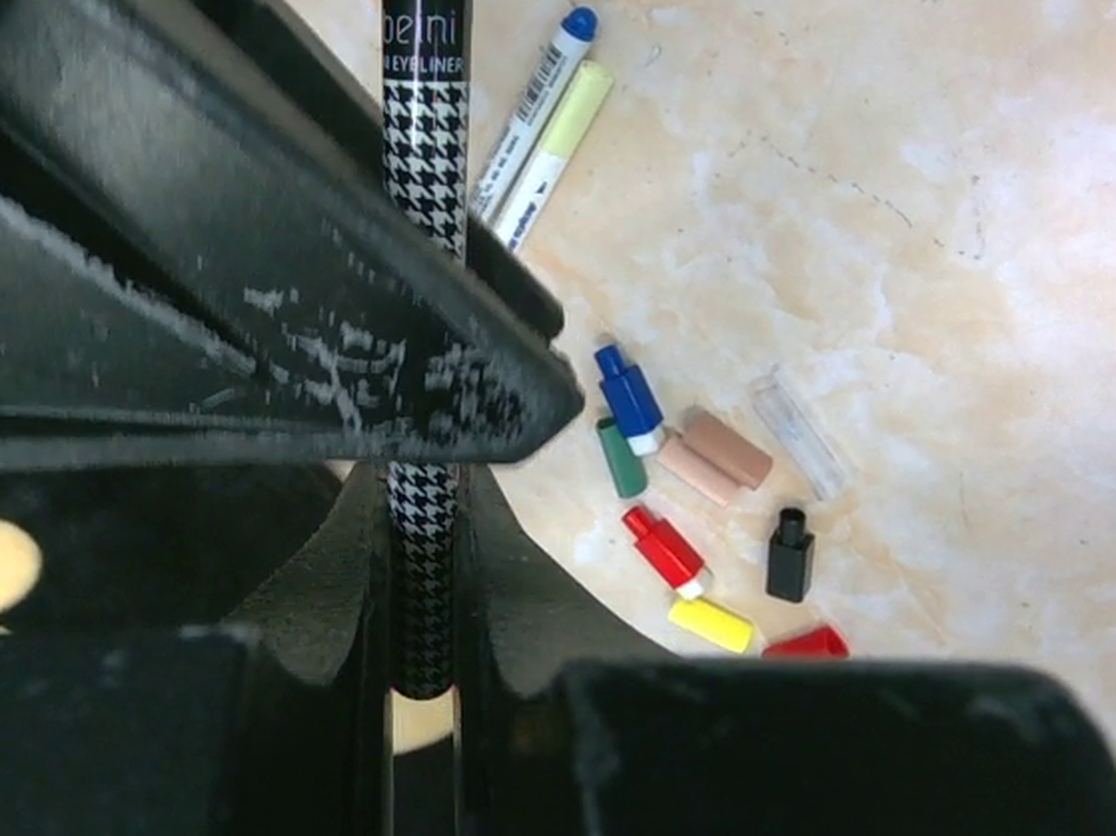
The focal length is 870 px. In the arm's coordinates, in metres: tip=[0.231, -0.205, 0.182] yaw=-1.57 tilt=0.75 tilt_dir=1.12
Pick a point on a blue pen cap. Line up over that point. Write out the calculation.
Blue pen cap: at (629, 398)
Where the gripper would land: (791, 206)
Error right in the picture ≈ -0.036 m
Error up in the picture ≈ -0.078 m
Picture right, in the arm's axes = (cos(yaw), sin(yaw)) = (cos(-1.57), sin(-1.57)) = (0.001, -1.000)
Picture up, in the arm's axes = (-sin(yaw), cos(yaw)) = (1.000, 0.001)
Move = error right × picture right + error up × picture up = -0.036 × (0.001, -1.000) + (-0.078) × (1.000, 0.001) = (-0.078, 0.036) m
Goal = tip + move = (0.231, -0.205) + (-0.078, 0.036) = (0.153, -0.169) m
Length of the move = √((-0.078)² + 0.036²) = 0.086 m
Lined up before moving (within 0.02 m)? 0.086 ≥ 0.02, so no
